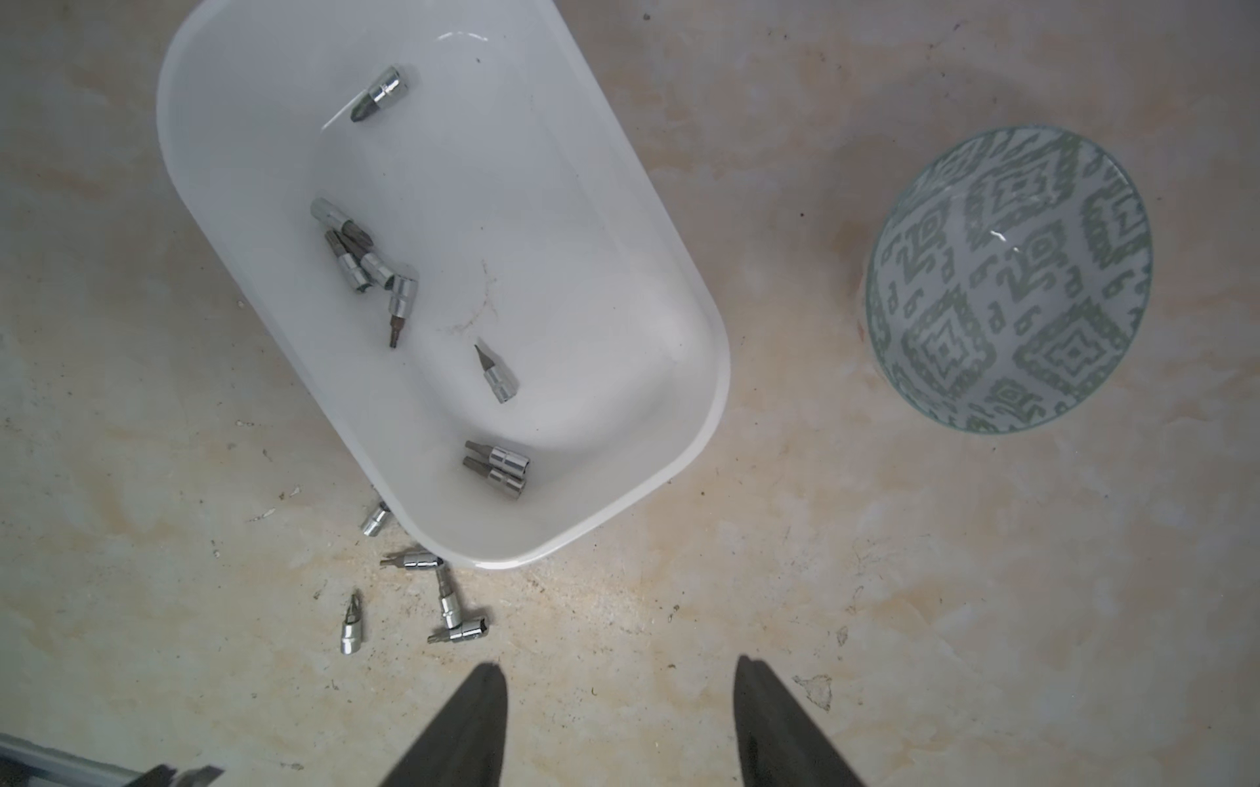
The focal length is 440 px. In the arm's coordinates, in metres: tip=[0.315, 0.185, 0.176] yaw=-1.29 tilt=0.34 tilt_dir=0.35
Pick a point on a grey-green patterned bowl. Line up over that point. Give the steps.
Grey-green patterned bowl: pixel (1008, 274)
Going straight down, the gripper lands at: (629, 506)
Gap right in the image ~ 0.190 m
Gap up in the image ~ 0.102 m
Image right, in the arm's axes = (cos(yaw), sin(yaw)) = (cos(-1.29), sin(-1.29)) = (0.277, -0.961)
Image up, in the arm's axes = (-sin(yaw), cos(yaw)) = (0.961, 0.277)
Move = gap right * image right + gap up * image up = 0.190 * (0.277, -0.961) + 0.102 * (0.961, 0.277) = (0.151, -0.154) m
Goal = tip + move = (0.315, 0.185) + (0.151, -0.154) = (0.466, 0.031) m
Distance to move = sqrt(0.151**2 + (-0.154)**2) = 0.216 m
Lined up before the move (within 0.02 m)? 0.216 >= 0.02, so no
